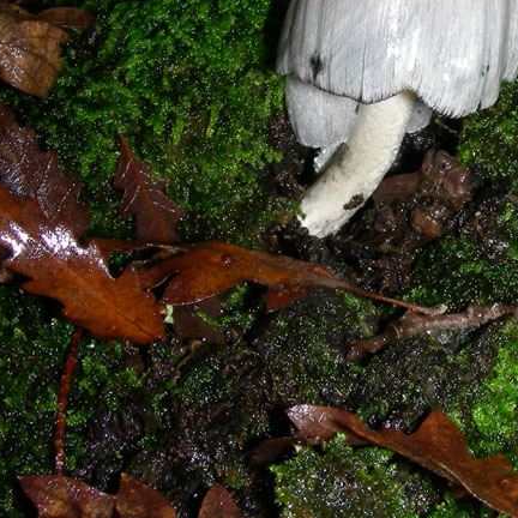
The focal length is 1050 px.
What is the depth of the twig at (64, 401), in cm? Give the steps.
Edge pixels: (74, 330), (55, 473)
Physical span ≈ 3.5 cm
Span in the image = √((74 − 55)² + (473 − 330)²) = 144 px
Depth = focal length × physical span / span in the image = 1050 × 3.5 / 144 = 25.5 cm
